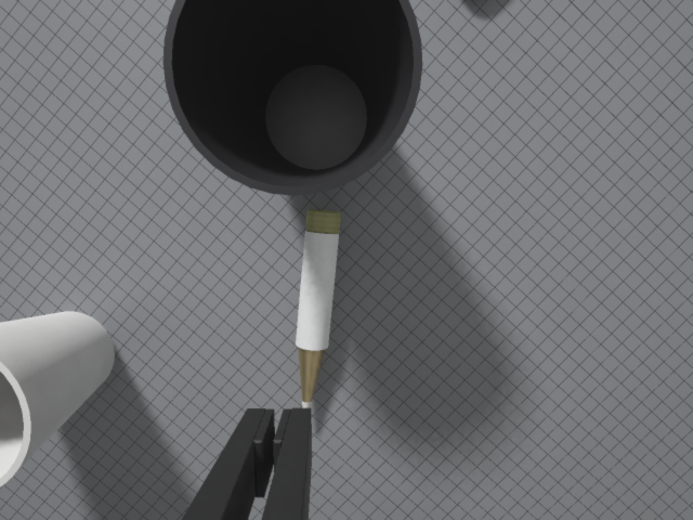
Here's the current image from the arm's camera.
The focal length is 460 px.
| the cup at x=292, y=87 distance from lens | 24.9 cm |
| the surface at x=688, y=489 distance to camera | 27.7 cm |
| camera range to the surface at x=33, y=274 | 26.8 cm |
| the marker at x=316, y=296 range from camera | 24.8 cm |
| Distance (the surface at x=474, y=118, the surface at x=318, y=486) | 23.8 cm |
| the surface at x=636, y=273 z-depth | 26.2 cm |
